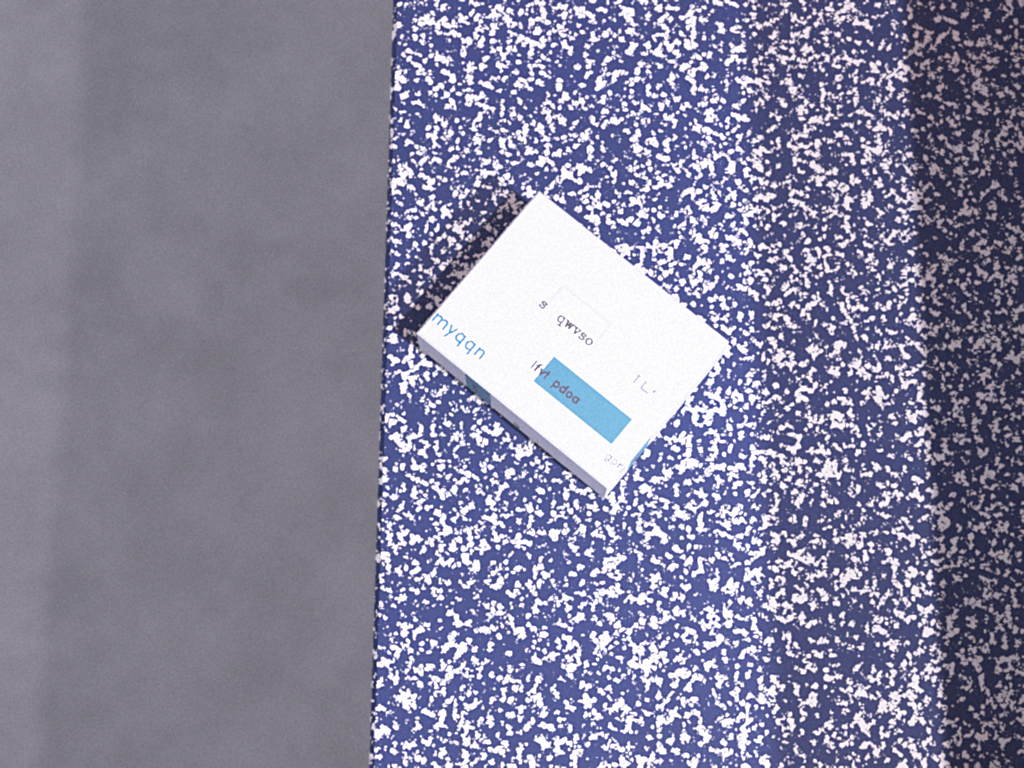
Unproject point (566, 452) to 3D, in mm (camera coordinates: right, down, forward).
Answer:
(19, 24, 671)

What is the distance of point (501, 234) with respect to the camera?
687 millimetres

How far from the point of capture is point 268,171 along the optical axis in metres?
1.426

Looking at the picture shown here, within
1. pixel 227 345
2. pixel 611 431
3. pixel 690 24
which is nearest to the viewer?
pixel 611 431

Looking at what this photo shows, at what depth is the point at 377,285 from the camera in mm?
1409

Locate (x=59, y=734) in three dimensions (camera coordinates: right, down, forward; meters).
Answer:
(-0.320, 0.248, 1.344)

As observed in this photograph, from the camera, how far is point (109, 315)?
1405 mm

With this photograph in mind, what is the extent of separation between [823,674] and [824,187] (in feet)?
0.597

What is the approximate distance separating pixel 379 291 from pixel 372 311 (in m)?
0.016

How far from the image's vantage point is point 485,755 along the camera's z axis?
0.675 m

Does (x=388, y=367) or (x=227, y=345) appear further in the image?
(x=227, y=345)

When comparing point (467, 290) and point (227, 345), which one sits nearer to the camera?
point (467, 290)

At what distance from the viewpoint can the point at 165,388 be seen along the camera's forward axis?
54.86 inches

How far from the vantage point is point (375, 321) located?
1403mm

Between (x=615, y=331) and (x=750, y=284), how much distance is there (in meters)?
0.063

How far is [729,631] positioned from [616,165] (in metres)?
0.180

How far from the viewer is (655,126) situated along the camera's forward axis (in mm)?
722
